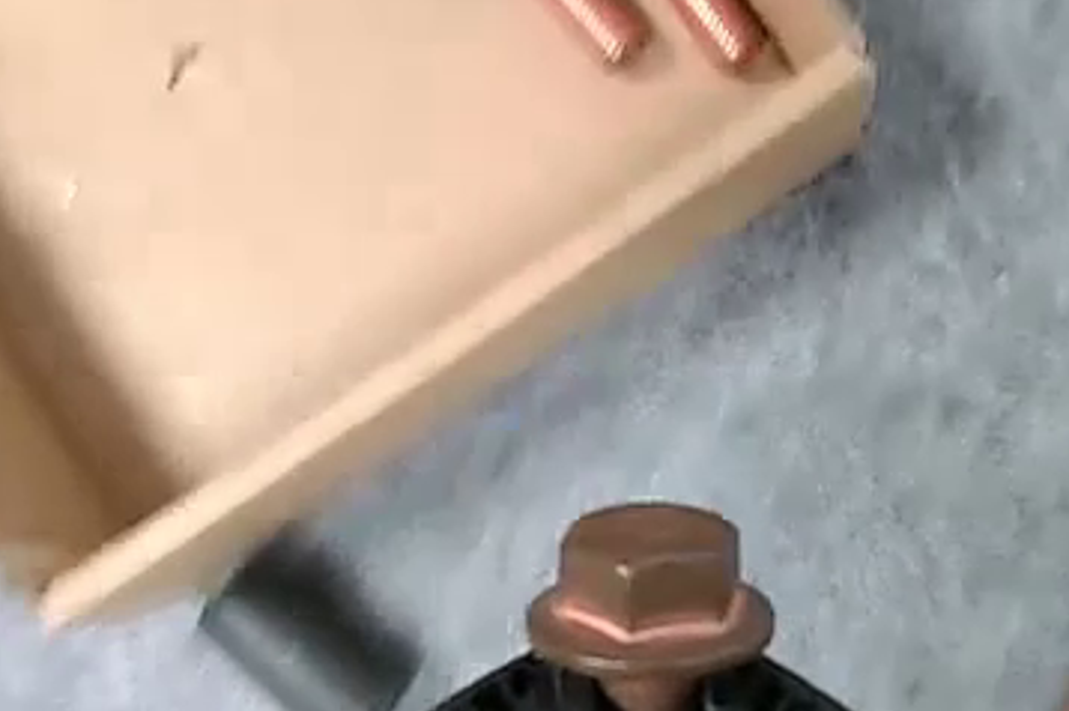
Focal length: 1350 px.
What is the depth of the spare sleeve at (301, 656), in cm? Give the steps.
Real span: about 2.2 cm
Edges: (267, 690), (354, 604)
Span in the image = sqrt((354 - 267)^2 + (690 - 604)^2) = 122 px
Depth = focal length * real span / span in the image = 1350 * 2.2 / 122 = 24.3 cm
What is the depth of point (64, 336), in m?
0.26
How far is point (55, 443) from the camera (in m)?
0.26
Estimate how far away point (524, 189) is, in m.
0.25
